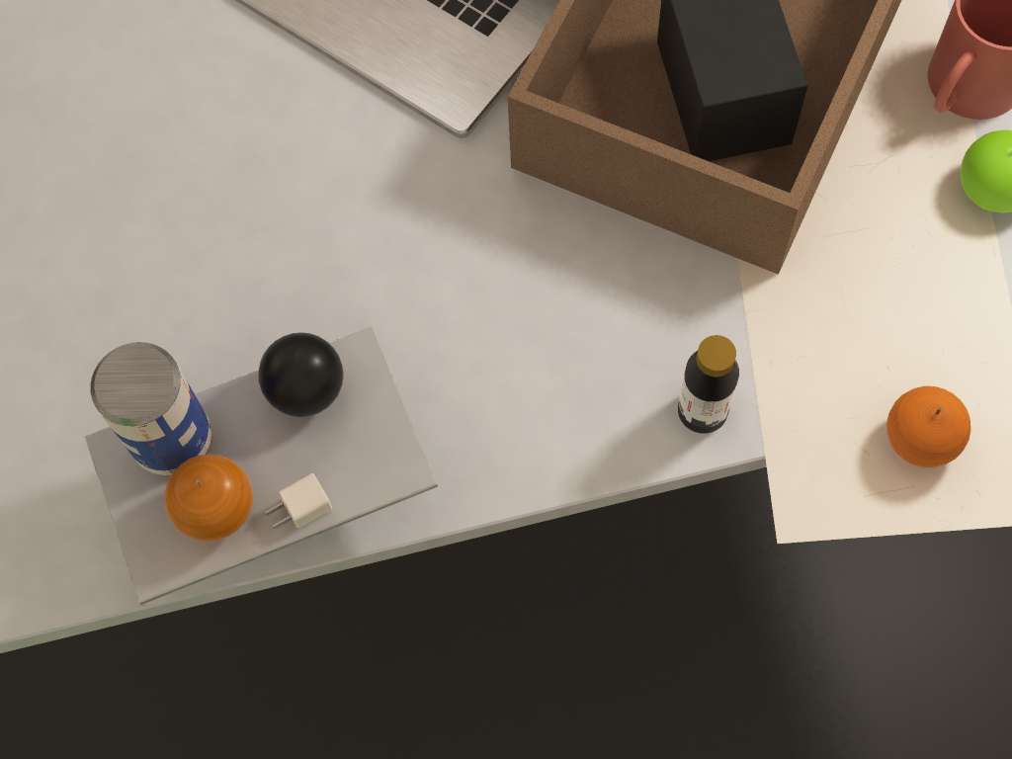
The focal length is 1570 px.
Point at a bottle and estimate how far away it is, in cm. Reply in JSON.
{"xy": [709, 384], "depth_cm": 123.8}
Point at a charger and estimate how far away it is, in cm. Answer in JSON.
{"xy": [302, 502], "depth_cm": 121.0}
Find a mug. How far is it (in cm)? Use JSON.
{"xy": [974, 61], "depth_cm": 136.1}
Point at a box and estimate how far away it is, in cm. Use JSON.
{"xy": [731, 74], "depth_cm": 134.1}
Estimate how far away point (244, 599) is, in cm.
201.9
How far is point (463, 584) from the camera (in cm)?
201.8
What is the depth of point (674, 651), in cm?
197.8
